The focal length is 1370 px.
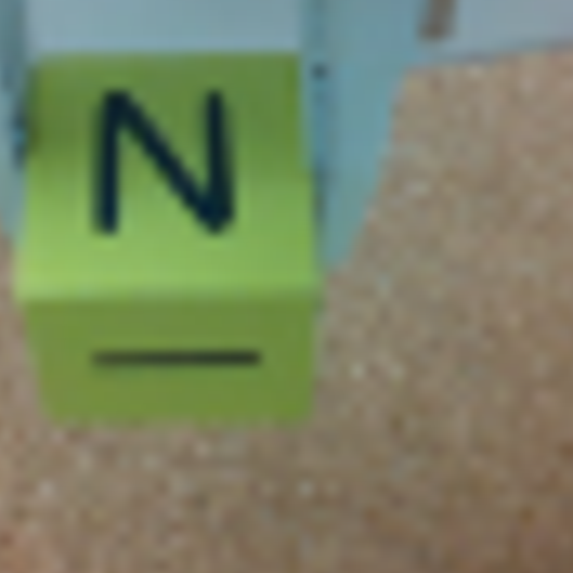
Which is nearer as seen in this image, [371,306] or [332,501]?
[332,501]

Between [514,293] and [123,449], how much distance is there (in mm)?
129

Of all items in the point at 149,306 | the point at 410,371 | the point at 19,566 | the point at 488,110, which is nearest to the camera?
the point at 149,306

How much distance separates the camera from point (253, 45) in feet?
1.453

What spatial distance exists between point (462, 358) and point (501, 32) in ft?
0.399

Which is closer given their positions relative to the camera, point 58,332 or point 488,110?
point 58,332

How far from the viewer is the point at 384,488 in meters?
0.387

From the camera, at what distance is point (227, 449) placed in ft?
1.284

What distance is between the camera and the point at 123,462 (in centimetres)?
38.7

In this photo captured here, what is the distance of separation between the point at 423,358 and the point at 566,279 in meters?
0.054

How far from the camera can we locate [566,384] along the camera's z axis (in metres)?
0.408

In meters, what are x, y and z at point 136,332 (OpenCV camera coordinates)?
(-0.019, 0.006, 0.173)

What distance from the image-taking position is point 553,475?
1.287ft

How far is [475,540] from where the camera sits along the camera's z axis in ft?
1.248

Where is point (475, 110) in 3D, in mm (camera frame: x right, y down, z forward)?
(64, -60, 465)

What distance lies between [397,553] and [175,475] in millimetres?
64

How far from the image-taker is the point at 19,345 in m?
0.406

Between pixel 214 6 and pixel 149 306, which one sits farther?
pixel 214 6

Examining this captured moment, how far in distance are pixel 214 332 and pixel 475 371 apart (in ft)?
0.807

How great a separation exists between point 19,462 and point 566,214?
18.8 centimetres

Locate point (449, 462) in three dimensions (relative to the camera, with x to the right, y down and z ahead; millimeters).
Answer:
(45, 49, 393)

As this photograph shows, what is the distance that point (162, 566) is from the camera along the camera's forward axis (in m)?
0.371

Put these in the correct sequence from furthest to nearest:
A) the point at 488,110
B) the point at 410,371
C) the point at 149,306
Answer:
the point at 488,110 → the point at 410,371 → the point at 149,306
